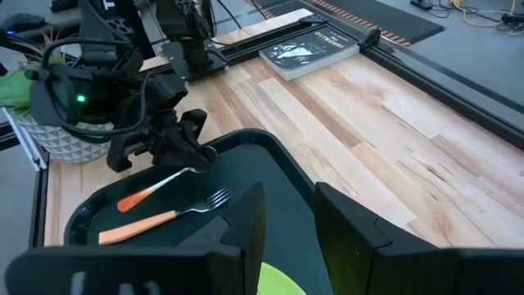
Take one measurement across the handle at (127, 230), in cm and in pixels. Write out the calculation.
True size ≈ 11.4 cm
Edges: (99, 240), (175, 216)
Size in the image = √((175 - 99)² + (240 - 216)²) = 80 px
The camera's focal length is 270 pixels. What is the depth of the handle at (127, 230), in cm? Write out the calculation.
Distance from the camera = focal length · true size / size in the image = 270 · 11.4 / 80 = 38.5 cm
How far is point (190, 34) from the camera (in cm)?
56.8
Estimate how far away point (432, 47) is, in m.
2.377
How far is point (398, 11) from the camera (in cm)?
290.0
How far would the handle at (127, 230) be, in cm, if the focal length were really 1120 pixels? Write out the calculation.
Distance from the camera = focal length · true size / size in the image = 1120 · 11.4 / 80 = 159.6 cm
